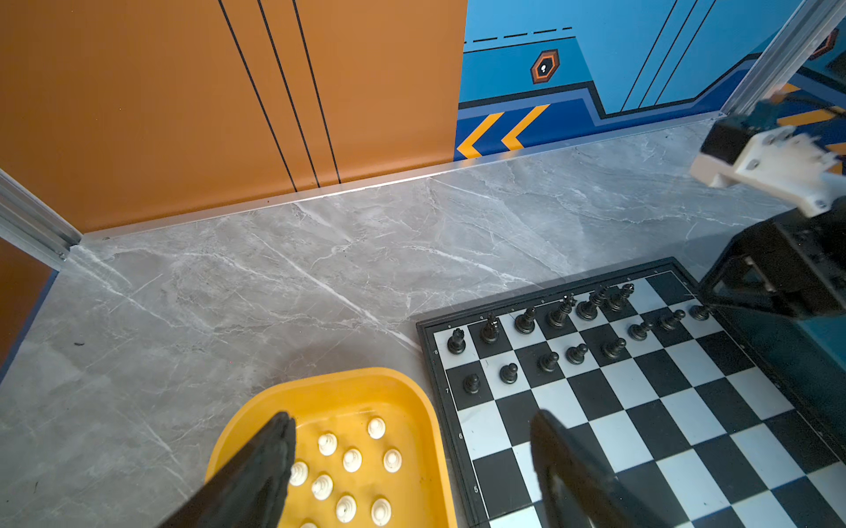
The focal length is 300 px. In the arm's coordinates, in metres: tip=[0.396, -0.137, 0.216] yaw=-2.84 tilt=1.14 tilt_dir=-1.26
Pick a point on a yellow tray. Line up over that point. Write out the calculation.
Yellow tray: at (333, 402)
Going straight down, the gripper lands at: (412, 482)
Gap right in the picture ≈ -0.070 m
Gap up in the picture ≈ 0.054 m
Picture right, in the arm's axes = (cos(yaw), sin(yaw)) = (cos(-2.84), sin(-2.84)) = (-0.955, -0.297)
Picture up, in the arm's axes = (-sin(yaw), cos(yaw)) = (0.297, -0.955)
Move = gap right × picture right + gap up × picture up = -0.070 × (-0.955, -0.297) + 0.054 × (0.297, -0.955) = (0.083, -0.031) m
New position = tip + move = (0.396, -0.137) + (0.083, -0.031) = (0.479, -0.168) m
Length of the move = √(0.083² + (-0.031)²) = 0.089 m
Lined up before the move (within 0.02 m)? 0.089 ≥ 0.02, so no
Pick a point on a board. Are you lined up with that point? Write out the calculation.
Board: at (680, 415)
Going straight down, the gripper lands at: (412, 482)
Gap right in the picture ≈ 0.233 m
Gap up in the picture ≈ 0.041 m
Picture right, in the arm's axes = (cos(yaw), sin(yaw)) = (cos(-2.84), sin(-2.84)) = (-0.955, -0.297)
Picture up, in the arm's axes = (-sin(yaw), cos(yaw)) = (0.297, -0.955)
Move = gap right × picture right + gap up × picture up = 0.233 × (-0.955, -0.297) + 0.041 × (0.297, -0.955) = (-0.210, -0.108) m
New position = tip + move = (0.396, -0.137) + (-0.210, -0.108) = (0.186, -0.245) m
Length of the move = √((-0.210)² + (-0.108)²) = 0.236 m
Lined up (within 0.02 m)? 0.236 ≥ 0.02, so no
